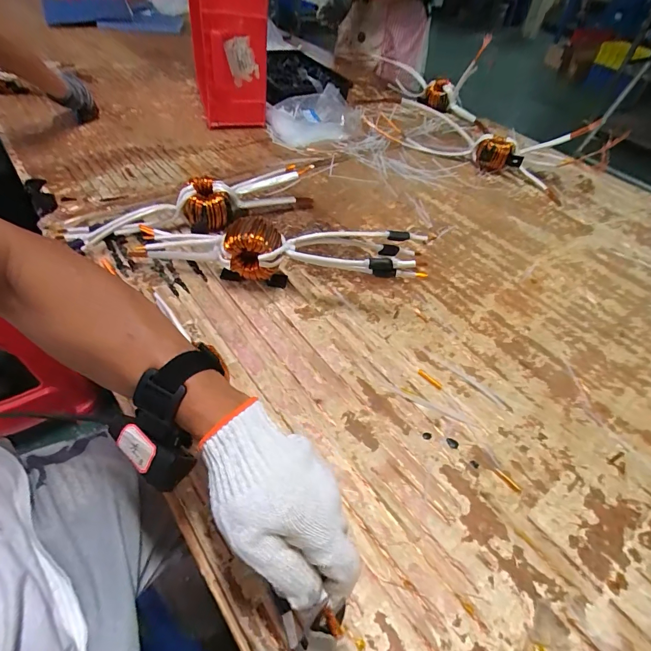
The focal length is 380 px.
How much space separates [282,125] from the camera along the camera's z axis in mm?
942

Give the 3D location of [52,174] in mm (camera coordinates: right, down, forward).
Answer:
(-522, -289, 721)

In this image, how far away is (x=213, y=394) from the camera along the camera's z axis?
11.06 inches

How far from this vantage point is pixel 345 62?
132.2 centimetres

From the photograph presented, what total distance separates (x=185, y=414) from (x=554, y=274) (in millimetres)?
685

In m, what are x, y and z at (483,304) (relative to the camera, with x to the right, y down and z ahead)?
(0.257, -0.033, 0.612)

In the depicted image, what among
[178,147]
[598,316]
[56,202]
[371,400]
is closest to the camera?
[371,400]

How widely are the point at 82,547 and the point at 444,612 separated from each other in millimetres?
361

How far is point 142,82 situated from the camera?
1097 millimetres

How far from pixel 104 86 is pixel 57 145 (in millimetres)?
355

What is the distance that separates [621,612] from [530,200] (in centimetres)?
76.4

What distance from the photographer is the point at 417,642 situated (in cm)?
31.9

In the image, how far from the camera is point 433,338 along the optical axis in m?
0.554

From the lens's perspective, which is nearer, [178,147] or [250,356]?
[250,356]

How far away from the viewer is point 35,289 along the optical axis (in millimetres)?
276

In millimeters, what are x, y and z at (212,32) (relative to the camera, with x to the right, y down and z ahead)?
(-226, -587, 757)

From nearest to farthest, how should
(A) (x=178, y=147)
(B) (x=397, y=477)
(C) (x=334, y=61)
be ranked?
(B) (x=397, y=477) → (A) (x=178, y=147) → (C) (x=334, y=61)

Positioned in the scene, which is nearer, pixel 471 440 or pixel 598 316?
pixel 471 440

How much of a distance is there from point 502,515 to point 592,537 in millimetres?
93

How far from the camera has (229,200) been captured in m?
0.640

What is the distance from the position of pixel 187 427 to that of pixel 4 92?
1.184 m

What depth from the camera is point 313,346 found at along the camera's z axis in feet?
1.711

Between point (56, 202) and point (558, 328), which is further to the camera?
point (56, 202)
